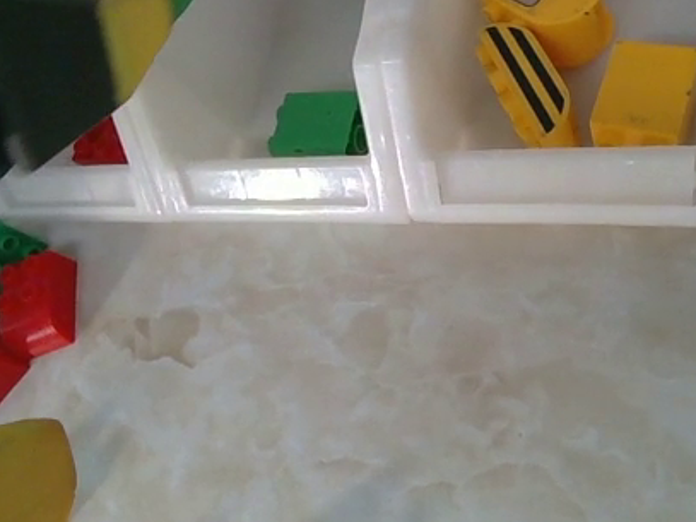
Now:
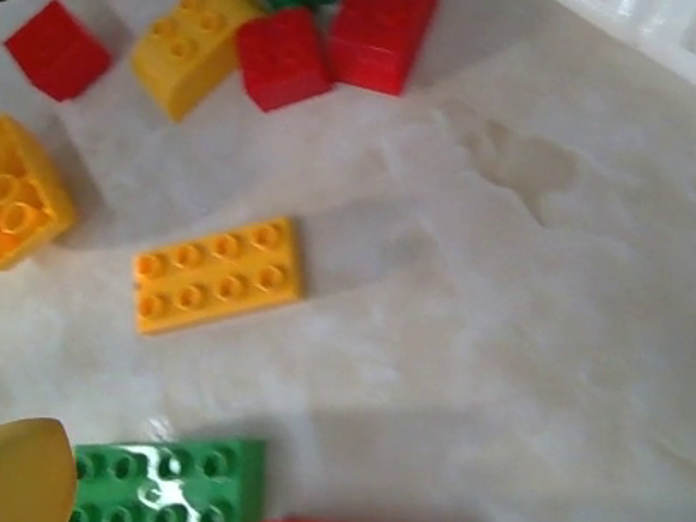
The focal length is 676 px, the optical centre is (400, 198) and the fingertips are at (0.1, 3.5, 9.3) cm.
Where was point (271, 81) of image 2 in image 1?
out of view
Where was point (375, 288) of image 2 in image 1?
[104, 487]
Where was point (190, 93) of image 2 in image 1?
out of view
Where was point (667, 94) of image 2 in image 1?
[232, 232]
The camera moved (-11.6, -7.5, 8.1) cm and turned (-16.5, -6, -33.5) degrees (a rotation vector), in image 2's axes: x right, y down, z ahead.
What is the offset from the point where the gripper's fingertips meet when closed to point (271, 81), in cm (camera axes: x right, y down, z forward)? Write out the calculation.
Same point in image 1: out of view, so can't triangulate
Depth: about 26.3 cm
Right of the camera = (x - centre x) * depth / focal length = (271 - 400) * 26.3 / 676 = -5.0 cm
Down from the camera = (y - centre y) * depth / focal length = (81 - 198) * 26.3 / 676 = -4.6 cm
From the fingertips = (right, down, depth) - fingertips = (-5.0, -4.6, 26.3) - (0.1, 3.5, 9.3) = (-5.1, -8.1, 17.0) cm
Between the fingers? no
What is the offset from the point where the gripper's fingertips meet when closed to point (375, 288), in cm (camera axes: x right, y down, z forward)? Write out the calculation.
Same point in image 1: (104, 487)
Lens distortion: small
Corrected for the turn = (104, 487) rotated by (16.5, 6, 33.5) degrees = (145, 110)
Parallax in x = 145 - 375 = -230 px
Pixels from centre = 145 - 400 = -255 px
Depth = (focal length * move right - pixels from centre * move ahead) / parallax = (676 * (-11.6) - (-255) * 8.1) / (-230) = (-7841.6 - (-2065.5)) / (-230) = -5776.1 / (-230) = 25.1 cm
Right of the camera = (x - centre x) * depth / focal length = (375 - 400) * 25.1 / 676 = -0.9 cm
Down from the camera = (y - centre y) * depth / focal length = (288 - 198) * 25.1 / 676 = 3.3 cm
From the fingertips = (right, down, depth) - fingertips = (-0.9, 3.3, 25.1) - (0.1, 3.5, 9.3) = (-1.0, -0.2, 15.8) cm
Between the fingers? no
